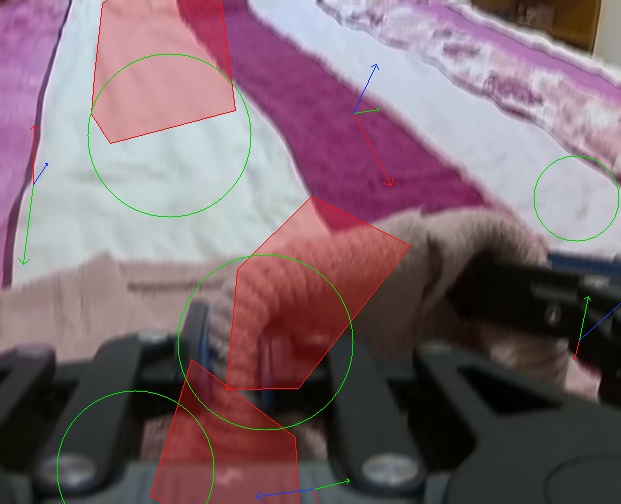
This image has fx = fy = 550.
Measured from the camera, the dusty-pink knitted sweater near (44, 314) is 355 mm away.
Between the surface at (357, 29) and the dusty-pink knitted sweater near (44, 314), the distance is 1001 mm.
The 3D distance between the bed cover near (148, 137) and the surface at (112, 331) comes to 318 mm.
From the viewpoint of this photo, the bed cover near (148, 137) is 606 mm away.
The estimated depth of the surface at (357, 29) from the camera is 1147 mm.
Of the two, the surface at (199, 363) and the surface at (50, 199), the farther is the surface at (50, 199).
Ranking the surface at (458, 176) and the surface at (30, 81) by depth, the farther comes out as the surface at (30, 81).
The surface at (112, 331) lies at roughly 356 mm from the camera.
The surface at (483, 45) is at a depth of 1142 mm.
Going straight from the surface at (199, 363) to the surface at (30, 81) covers 799 mm.
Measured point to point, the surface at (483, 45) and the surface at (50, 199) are 1016 mm apart.
